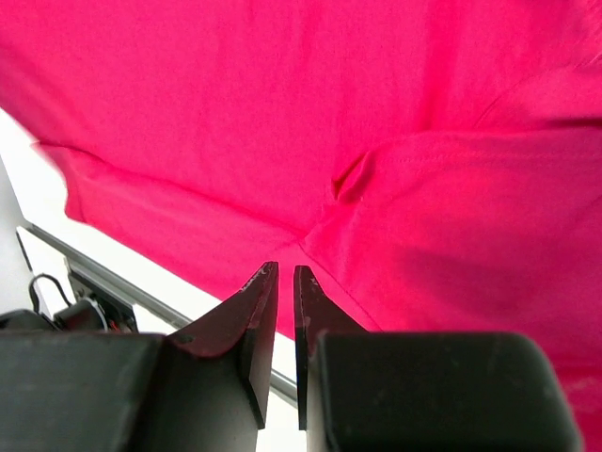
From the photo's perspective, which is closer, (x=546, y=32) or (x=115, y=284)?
(x=546, y=32)

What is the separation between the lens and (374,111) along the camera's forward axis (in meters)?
0.202

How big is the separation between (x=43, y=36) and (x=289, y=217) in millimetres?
353

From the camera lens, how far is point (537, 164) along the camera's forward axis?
0.518 ft

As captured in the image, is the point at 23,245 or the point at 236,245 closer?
the point at 236,245

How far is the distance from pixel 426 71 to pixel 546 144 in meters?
0.064

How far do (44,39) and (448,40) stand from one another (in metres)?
0.427

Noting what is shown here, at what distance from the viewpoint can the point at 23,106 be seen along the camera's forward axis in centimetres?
49.2

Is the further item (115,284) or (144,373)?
(115,284)

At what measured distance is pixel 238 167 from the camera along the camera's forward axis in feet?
0.931

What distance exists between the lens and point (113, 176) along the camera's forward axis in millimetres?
404

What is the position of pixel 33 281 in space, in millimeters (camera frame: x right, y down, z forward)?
(-426, 78, 579)

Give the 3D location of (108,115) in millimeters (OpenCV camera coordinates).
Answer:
(-195, -118, 370)

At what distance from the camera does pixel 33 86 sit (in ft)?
1.478

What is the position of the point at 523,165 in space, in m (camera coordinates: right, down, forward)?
(0.098, -0.029, 0.161)

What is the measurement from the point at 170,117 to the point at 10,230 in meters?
0.611

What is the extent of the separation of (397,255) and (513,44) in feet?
0.397

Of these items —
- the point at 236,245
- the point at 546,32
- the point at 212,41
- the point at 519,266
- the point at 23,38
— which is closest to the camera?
the point at 546,32

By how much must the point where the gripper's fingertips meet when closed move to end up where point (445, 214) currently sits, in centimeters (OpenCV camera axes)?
(8.3, -2.6, 4.5)

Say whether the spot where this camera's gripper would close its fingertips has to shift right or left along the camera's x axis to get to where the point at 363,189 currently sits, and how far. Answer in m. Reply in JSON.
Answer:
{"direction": "right", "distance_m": 0.043}

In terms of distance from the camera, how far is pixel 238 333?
7.9cm

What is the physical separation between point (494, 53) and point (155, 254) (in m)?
0.378

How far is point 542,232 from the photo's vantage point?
0.169 metres

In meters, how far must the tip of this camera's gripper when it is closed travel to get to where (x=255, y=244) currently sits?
0.158

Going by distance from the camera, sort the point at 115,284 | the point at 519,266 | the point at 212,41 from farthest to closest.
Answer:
the point at 115,284 > the point at 212,41 > the point at 519,266

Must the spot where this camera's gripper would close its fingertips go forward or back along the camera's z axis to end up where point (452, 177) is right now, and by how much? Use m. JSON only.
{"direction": "forward", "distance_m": 0.034}

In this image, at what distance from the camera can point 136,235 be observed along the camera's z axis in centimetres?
43.0
